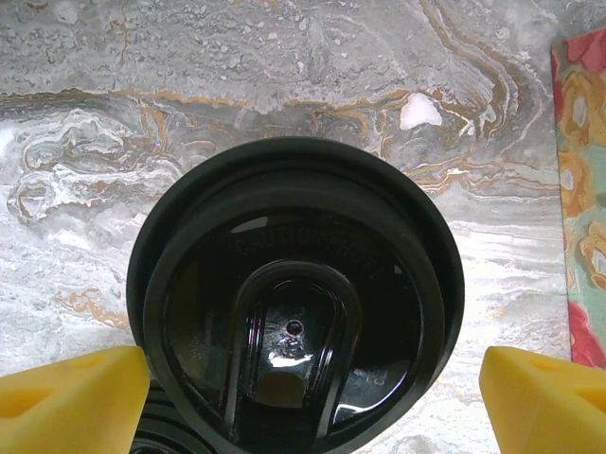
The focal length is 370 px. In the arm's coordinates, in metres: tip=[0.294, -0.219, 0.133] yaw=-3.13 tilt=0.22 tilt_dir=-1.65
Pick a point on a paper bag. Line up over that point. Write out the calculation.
Paper bag: pixel (582, 189)
Going straight down, the gripper lands at: (312, 359)
Error right in the image: about 0.137 m
Error up in the image: about 0.031 m
Image right, in the arm's axes = (cos(yaw), sin(yaw)) = (cos(-3.13), sin(-3.13)) = (-1.000, -0.012)
Image up, in the arm's axes = (-sin(yaw), cos(yaw)) = (0.012, -1.000)
Move = error right * image right + error up * image up = 0.137 * (-1.000, -0.012) + 0.031 * (0.012, -1.000) = (-0.137, -0.033) m
New position = tip + move = (0.294, -0.219) + (-0.137, -0.033) = (0.157, -0.252) m
Distance to move = sqrt((-0.137)^2 + (-0.033)^2) = 0.141 m
Lined up before moving (within 0.02 m)? 0.141 >= 0.02, so no
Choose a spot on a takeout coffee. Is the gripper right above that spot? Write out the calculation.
Takeout coffee: pixel (295, 303)
Going straight down, the gripper lands at: (312, 359)
Error right in the image: about -0.004 m
Error up in the image: about 0.016 m
Image right, in the arm's axes = (cos(yaw), sin(yaw)) = (cos(-3.13), sin(-3.13)) = (-1.000, -0.012)
Image up, in the arm's axes = (-sin(yaw), cos(yaw)) = (0.012, -1.000)
Move = error right * image right + error up * image up = -0.004 * (-1.000, -0.012) + 0.016 * (0.012, -1.000) = (0.004, -0.016) m
New position = tip + move = (0.294, -0.219) + (0.004, -0.016) = (0.298, -0.235) m
Distance to move = sqrt(0.004^2 + (-0.016)^2) = 0.016 m
Lined up (within 0.02 m)? 0.016 < 0.02, so yes
